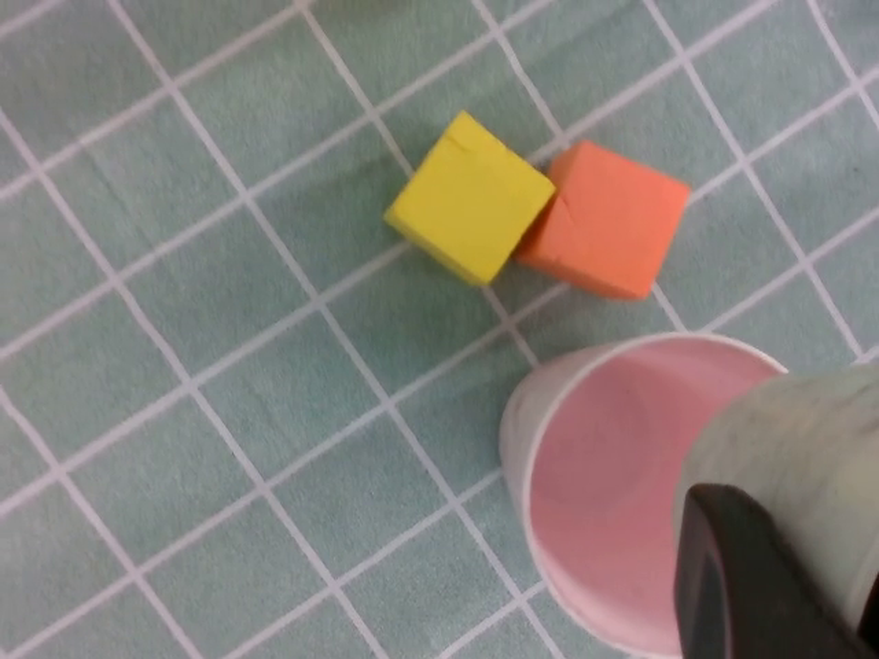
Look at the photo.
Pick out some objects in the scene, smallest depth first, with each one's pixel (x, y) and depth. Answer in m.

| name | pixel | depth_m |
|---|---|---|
| yellow cube | [471, 199] | 0.248 |
| orange cube | [610, 224] | 0.252 |
| pink cup | [595, 442] | 0.289 |

